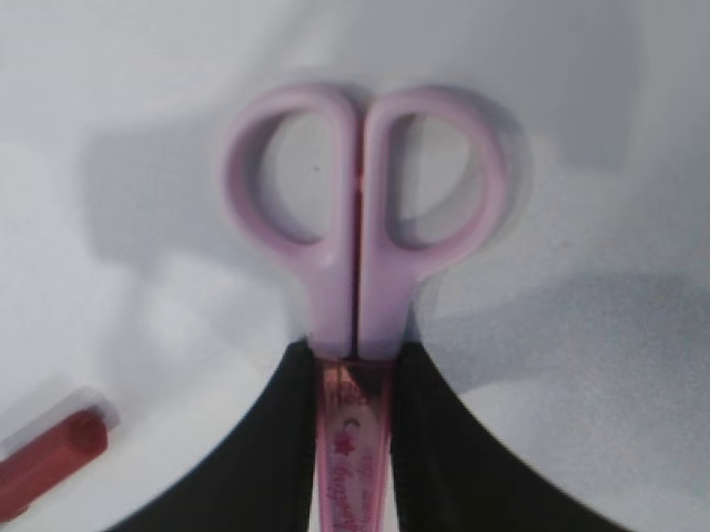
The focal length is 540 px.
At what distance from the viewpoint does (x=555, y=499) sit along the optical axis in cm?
6.6

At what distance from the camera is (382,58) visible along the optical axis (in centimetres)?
9.3

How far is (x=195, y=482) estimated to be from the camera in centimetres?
7.0

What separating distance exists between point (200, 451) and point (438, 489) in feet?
0.268

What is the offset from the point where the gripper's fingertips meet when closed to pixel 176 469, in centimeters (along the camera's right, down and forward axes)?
(-4.3, 2.9, 1.3)

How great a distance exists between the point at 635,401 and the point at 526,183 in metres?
0.055

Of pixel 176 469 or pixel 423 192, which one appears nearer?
pixel 423 192

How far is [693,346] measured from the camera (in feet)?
0.361

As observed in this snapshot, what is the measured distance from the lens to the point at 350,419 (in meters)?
0.116

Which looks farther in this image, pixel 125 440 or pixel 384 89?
pixel 125 440

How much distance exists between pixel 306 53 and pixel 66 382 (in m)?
0.093

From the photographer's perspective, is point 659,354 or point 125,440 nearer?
point 659,354

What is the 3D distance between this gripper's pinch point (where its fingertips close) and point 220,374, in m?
0.029

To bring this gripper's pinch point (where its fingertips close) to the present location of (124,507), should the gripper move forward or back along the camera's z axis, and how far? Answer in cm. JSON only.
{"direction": "forward", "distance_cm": 1.9}

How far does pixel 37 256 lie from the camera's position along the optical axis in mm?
114

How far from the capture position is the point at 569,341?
0.112 meters

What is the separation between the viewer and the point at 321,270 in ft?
0.345

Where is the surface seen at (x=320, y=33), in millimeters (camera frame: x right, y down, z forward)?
(-6, -36, 92)

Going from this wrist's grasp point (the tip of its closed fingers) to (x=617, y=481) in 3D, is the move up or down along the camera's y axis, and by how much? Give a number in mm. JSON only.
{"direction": "down", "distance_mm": 28}

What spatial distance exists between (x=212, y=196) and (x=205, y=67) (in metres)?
0.024

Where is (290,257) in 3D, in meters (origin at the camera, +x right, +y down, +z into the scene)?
(-0.013, 0.002, 0.105)

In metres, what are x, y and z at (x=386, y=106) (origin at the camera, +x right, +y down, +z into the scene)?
(0.005, -0.024, 0.093)

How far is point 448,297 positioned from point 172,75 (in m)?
0.067

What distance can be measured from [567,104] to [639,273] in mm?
36

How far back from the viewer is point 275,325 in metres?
0.116
